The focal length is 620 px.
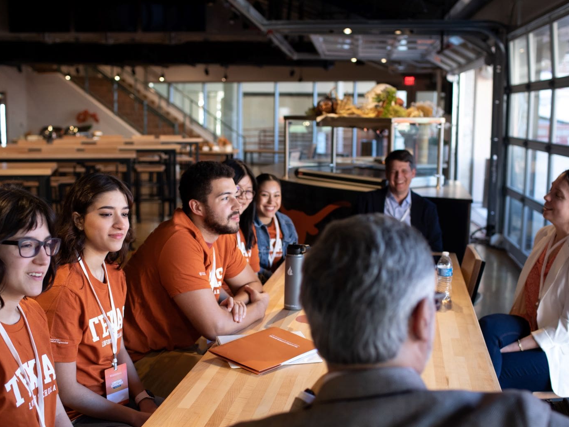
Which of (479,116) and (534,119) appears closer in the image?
(534,119)

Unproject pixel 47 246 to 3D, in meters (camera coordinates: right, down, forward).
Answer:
(-0.62, 0.09, 1.60)

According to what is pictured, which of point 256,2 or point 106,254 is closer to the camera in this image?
point 106,254

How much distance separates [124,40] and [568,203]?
10.3 metres

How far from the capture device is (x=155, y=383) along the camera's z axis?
8.04ft

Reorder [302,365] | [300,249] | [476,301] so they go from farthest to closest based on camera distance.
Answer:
1. [476,301]
2. [300,249]
3. [302,365]

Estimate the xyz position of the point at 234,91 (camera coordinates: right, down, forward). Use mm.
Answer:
(-1472, -3624, 18400)

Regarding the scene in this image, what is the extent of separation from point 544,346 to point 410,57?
8.58 m

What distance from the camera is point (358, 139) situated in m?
7.97

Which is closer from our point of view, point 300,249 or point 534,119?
point 300,249

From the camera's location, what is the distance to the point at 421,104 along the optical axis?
588 cm

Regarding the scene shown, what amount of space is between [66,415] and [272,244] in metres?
2.28

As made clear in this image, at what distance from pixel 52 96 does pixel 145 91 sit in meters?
2.81

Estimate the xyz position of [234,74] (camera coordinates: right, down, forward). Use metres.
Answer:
(-1.45, -4.00, 17.86)

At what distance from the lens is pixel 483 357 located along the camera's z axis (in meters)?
2.02

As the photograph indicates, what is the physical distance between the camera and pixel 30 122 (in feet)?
60.8

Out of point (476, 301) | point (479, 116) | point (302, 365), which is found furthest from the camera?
point (479, 116)

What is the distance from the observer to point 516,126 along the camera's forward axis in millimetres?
7482

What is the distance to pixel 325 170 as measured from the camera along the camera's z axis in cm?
648

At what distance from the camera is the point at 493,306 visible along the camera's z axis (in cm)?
512

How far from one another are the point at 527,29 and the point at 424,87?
26.6 ft

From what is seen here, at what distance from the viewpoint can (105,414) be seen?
198 cm

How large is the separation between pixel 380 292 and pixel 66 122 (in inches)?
747
